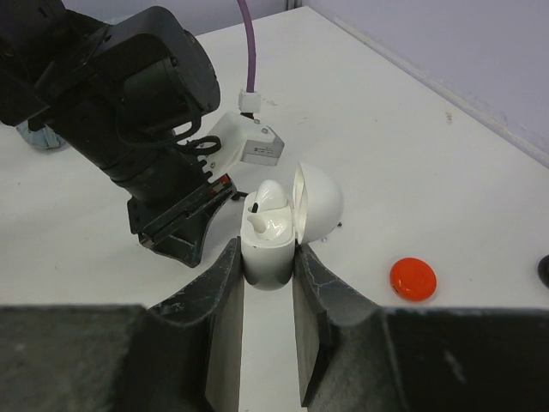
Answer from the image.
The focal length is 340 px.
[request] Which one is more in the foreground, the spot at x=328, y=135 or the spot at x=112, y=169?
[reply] spot at x=112, y=169
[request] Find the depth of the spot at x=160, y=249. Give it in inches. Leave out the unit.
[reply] 13
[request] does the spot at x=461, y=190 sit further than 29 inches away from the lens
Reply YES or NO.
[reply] NO
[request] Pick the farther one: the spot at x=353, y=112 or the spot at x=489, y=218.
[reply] spot at x=353, y=112
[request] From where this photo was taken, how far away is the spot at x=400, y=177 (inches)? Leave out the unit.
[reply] 19
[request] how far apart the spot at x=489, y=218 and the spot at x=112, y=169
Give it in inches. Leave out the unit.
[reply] 17
